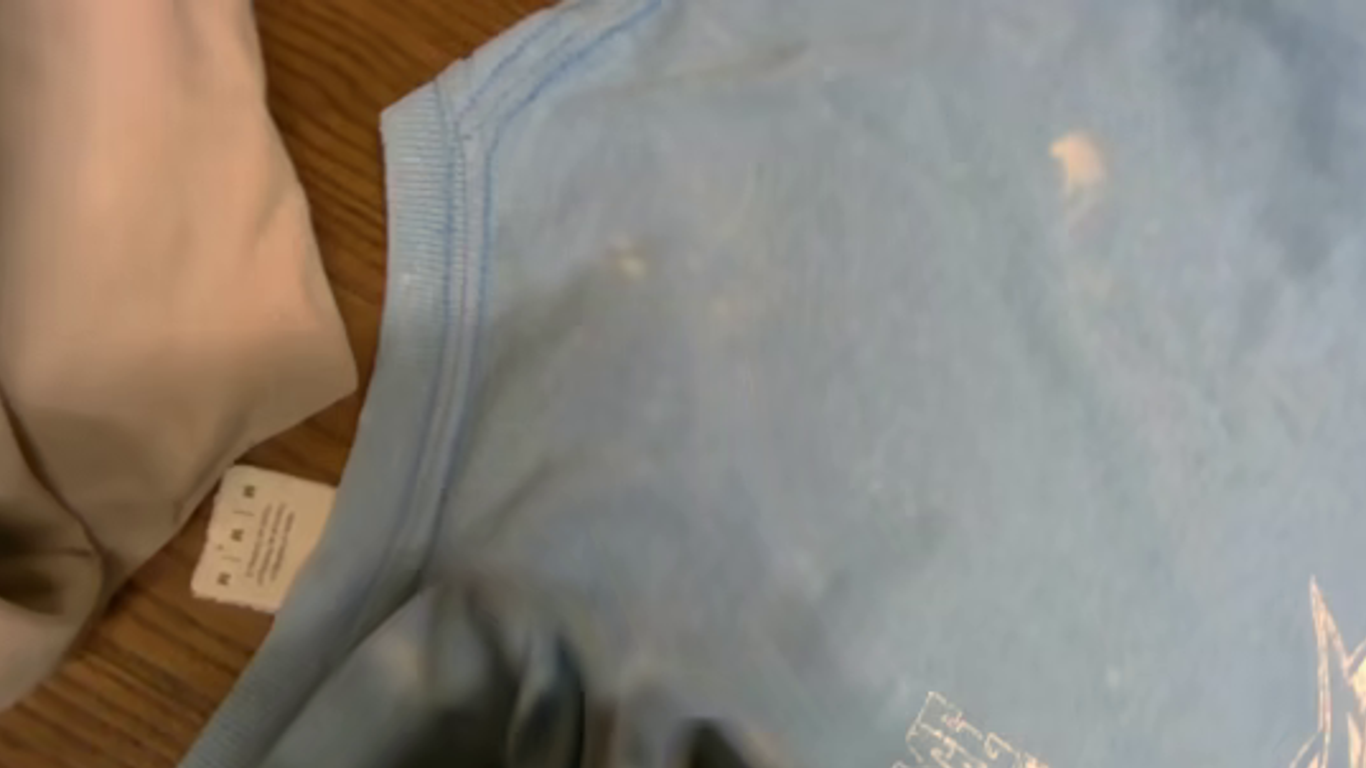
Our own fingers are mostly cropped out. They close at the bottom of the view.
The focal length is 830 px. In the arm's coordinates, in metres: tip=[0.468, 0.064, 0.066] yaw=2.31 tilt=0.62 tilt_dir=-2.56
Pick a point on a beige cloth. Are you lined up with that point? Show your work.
Beige cloth: at (52, 316)
Going straight down, the gripper lands at: (539, 687)
Offset right in the image ≈ -0.079 m
Offset up in the image ≈ 0.060 m
Image right, in the arm's axes = (cos(yaw), sin(yaw)) = (cos(2.31), sin(2.31)) = (-0.674, 0.739)
Image up, in the arm's axes = (-sin(yaw), cos(yaw)) = (-0.739, -0.674)
Move = offset right × image right + offset up × image up = -0.079 × (-0.674, 0.739) + 0.060 × (-0.739, -0.674) = (0.009, -0.099) m
Target = tip + move = (0.468, 0.064) + (0.009, -0.099) = (0.477, -0.035) m
Length of the move = √(0.009² + (-0.099)²) = 0.099 m
Lined up (within 0.02 m)? 0.099 ≥ 0.02, so no
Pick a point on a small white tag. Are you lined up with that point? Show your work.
Small white tag: at (270, 507)
Going straight down, the gripper lands at: (539, 687)
Offset right in the image ≈ -0.054 m
Offset up in the image ≈ 0.034 m
Image right, in the arm's axes = (cos(yaw), sin(yaw)) = (cos(2.31), sin(2.31)) = (-0.674, 0.739)
Image up, in the arm's axes = (-sin(yaw), cos(yaw)) = (-0.739, -0.674)
Move = offset right × image right + offset up × image up = -0.054 × (-0.674, 0.739) + 0.034 × (-0.739, -0.674) = (0.011, -0.063) m
Target = tip + move = (0.468, 0.064) + (0.011, -0.063) = (0.479, 0.001) m
Length of the move = √(0.011² + (-0.063)²) = 0.064 m
Lined up (within 0.02 m)? 0.064 ≥ 0.02, so no
